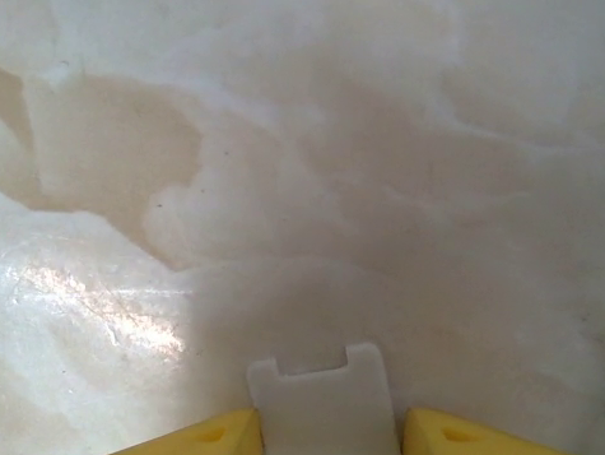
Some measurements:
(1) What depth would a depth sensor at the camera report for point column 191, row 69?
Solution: 81 millimeters
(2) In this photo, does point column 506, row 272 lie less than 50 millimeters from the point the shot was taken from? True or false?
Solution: False
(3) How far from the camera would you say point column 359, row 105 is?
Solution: 79 millimeters
